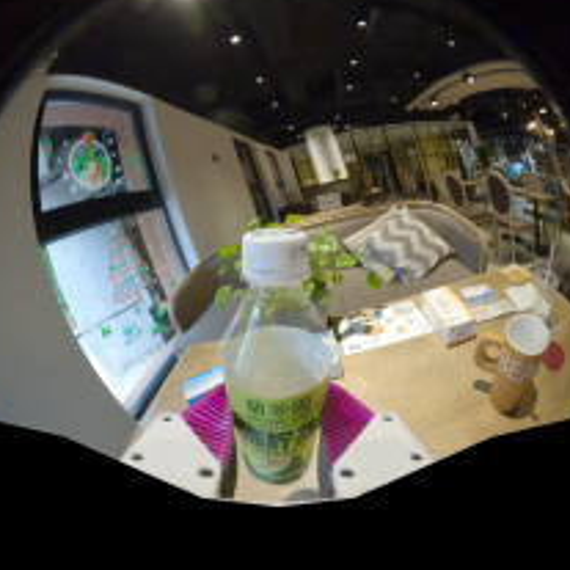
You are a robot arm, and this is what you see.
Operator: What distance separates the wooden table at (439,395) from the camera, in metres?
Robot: 0.299 m.
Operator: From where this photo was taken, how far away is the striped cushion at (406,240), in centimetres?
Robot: 116.3 cm.
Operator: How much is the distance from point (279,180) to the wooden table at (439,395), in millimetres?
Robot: 5745 mm.
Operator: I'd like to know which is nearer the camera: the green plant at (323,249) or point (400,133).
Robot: The green plant at (323,249).
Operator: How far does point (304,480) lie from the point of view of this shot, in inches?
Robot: 9.7 in.
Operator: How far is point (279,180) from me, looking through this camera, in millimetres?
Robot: 5369 mm.
